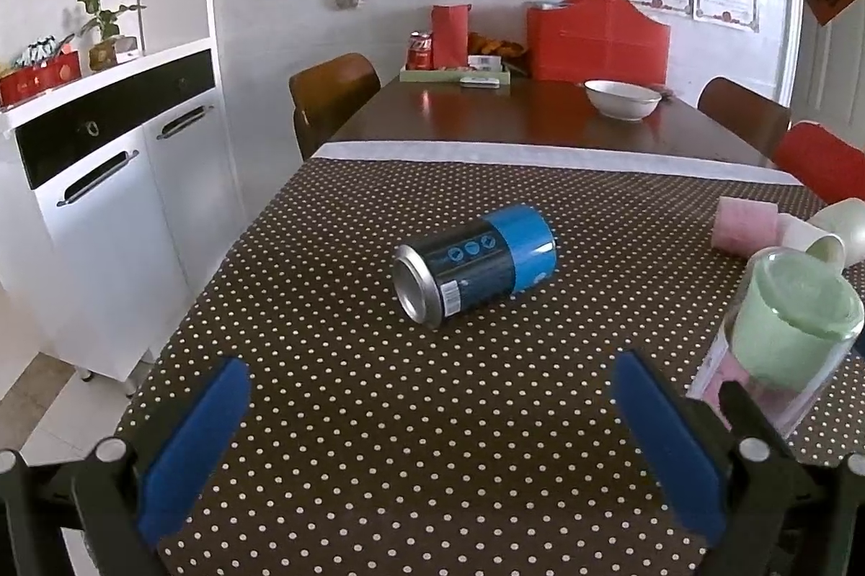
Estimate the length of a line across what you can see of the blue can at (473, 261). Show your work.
Actual size ≈ 5.7 cm
Opposite edges: (459, 228), (489, 300)
Size in the image = √((489 − 459)² + (300 − 228)²) = 78 px
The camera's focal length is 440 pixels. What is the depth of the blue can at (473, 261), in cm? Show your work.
Distance = focal length × actual size / size in the image = 440 × 5.7 / 78 = 32.2 cm
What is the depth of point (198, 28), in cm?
135.1
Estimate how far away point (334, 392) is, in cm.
27.5
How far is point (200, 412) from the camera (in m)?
0.082
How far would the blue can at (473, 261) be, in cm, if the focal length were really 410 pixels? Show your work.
Distance = focal length × actual size / size in the image = 410 × 5.7 / 78 = 30.0 cm
